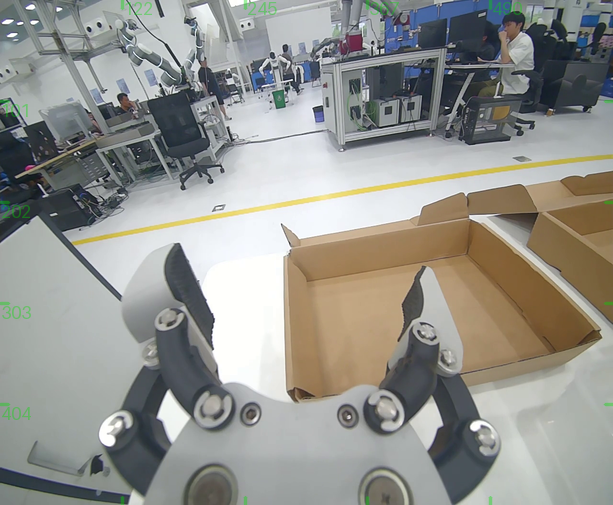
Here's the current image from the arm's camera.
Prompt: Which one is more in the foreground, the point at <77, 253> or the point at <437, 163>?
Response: The point at <77, 253>.

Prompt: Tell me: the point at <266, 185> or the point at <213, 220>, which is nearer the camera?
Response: The point at <213, 220>.

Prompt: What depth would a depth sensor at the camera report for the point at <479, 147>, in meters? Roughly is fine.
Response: Approx. 2.4 m.

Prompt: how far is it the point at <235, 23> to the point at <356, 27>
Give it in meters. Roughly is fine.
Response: Approx. 4.4 m.

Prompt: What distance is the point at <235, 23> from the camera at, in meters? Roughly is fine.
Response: Approx. 5.0 m.

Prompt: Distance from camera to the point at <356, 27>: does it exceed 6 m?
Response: No.

